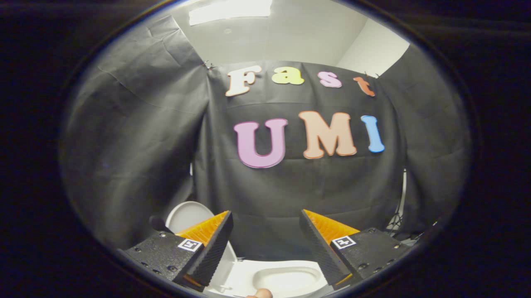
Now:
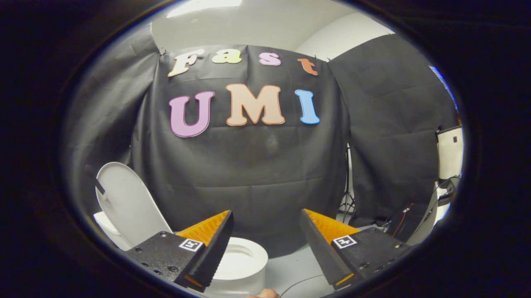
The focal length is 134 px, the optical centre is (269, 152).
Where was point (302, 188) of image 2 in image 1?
[366, 215]
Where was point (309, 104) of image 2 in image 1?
[374, 130]
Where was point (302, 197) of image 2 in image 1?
[364, 223]
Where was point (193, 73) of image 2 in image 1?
[256, 95]
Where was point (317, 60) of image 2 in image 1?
[368, 77]
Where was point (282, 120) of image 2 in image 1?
[354, 150]
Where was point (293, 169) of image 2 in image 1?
[361, 198]
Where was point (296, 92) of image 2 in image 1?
[362, 118]
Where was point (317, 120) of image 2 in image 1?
[383, 147]
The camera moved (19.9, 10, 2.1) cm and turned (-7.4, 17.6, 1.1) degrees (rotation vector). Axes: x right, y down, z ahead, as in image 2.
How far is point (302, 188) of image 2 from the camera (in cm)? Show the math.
Same point in image 1: (366, 215)
Lens distortion: too large to triangulate
Depth ≈ 73.4 cm
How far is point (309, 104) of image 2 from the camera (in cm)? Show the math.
Same point in image 1: (374, 130)
Lens distortion: too large to triangulate
Depth ≈ 83.7 cm
